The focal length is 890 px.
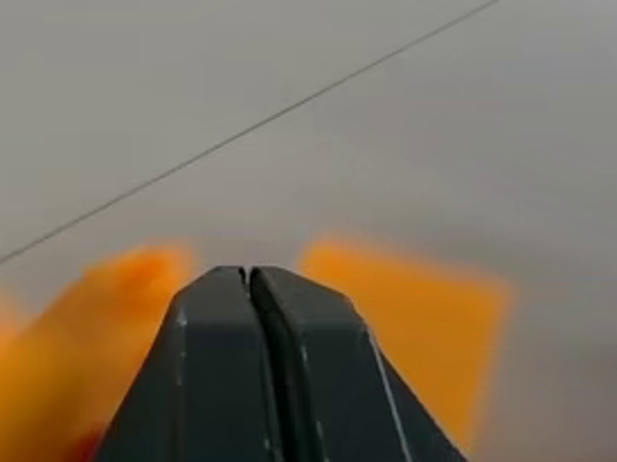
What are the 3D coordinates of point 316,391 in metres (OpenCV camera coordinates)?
(0.000, 0.012, 0.068)

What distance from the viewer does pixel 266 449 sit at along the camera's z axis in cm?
6.4

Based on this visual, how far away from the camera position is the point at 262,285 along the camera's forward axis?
3.41 inches

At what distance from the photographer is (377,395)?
0.069 m

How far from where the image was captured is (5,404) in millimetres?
103

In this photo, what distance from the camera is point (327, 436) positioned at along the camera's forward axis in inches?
2.54

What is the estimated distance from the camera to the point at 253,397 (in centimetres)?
6.8

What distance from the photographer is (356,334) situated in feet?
0.247

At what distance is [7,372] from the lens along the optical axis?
10.5 cm

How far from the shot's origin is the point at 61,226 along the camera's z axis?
0.661 feet

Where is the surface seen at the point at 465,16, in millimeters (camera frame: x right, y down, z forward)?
(43, -60, 259)

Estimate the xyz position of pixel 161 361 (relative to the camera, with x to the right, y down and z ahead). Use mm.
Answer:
(-12, 11, 74)
